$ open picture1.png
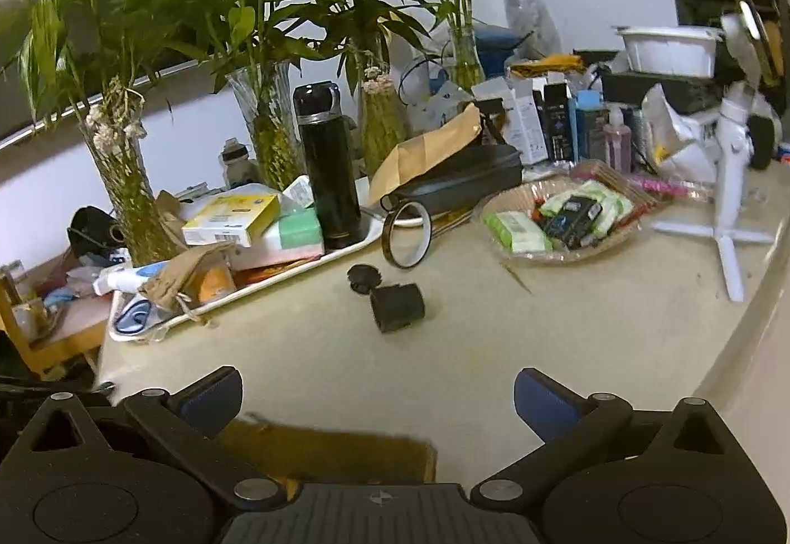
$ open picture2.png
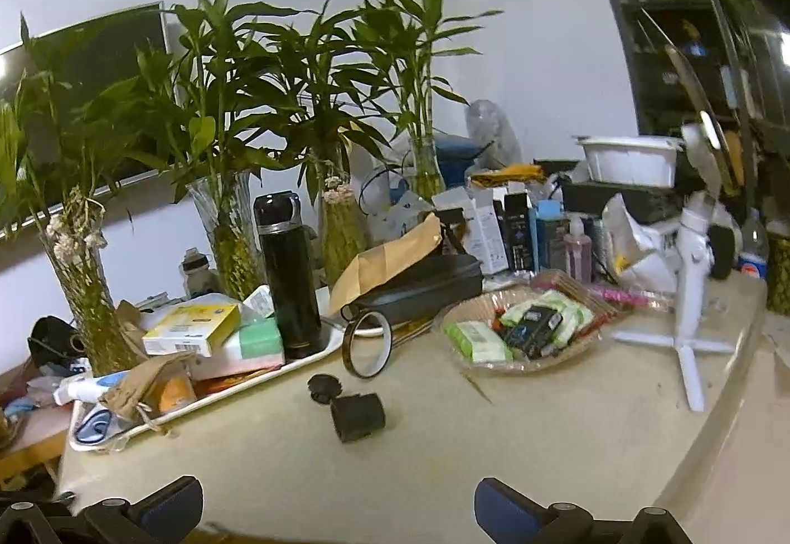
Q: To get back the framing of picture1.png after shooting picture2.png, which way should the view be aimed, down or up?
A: Down
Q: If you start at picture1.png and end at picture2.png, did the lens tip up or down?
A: Up
